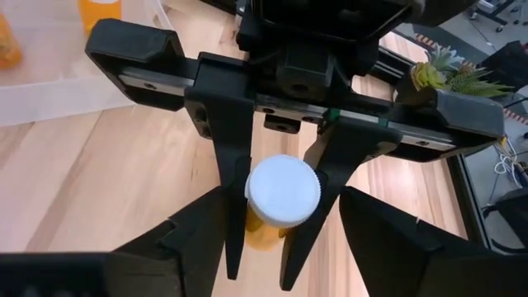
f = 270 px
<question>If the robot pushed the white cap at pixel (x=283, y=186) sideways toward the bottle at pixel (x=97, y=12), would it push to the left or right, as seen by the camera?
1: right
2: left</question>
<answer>2: left</answer>
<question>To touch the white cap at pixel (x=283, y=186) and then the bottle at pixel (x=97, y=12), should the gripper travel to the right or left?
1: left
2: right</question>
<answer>1: left</answer>
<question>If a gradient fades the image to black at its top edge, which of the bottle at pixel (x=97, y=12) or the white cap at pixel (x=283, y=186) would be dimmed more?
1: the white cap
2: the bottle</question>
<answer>2: the bottle</answer>
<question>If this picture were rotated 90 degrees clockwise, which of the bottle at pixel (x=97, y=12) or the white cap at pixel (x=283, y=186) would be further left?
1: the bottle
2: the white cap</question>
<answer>2: the white cap</answer>
